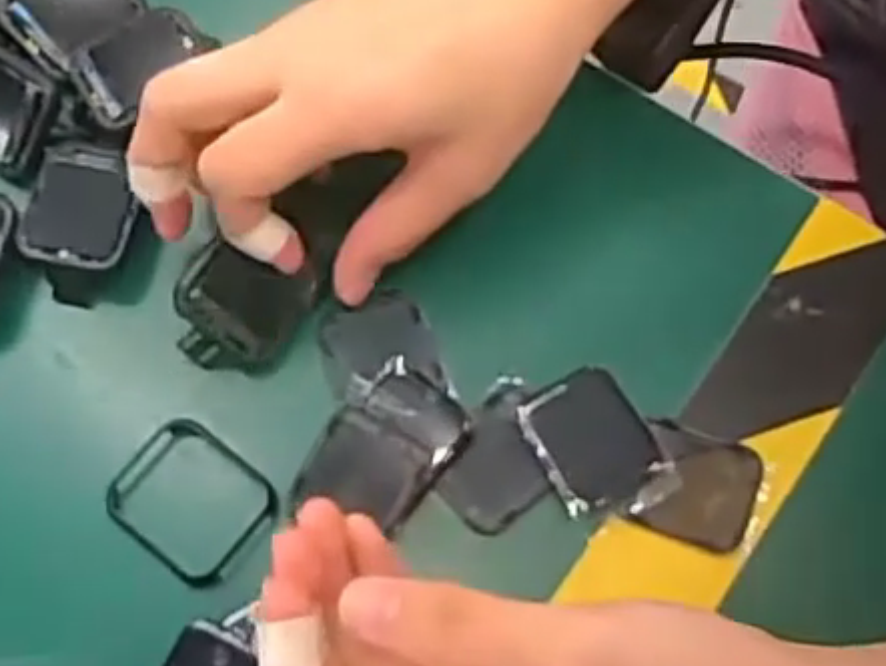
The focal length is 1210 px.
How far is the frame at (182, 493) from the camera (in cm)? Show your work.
Edges: (136, 448), (250, 549)
True size ≈ 4.5 cm
Size in pixels = √((250 − 136)² + (549 − 448)²) = 152 px
Distance from the camera = focal length × true size ÷ size in pixels = 1210 × 4.5 ÷ 152 = 35.8 cm
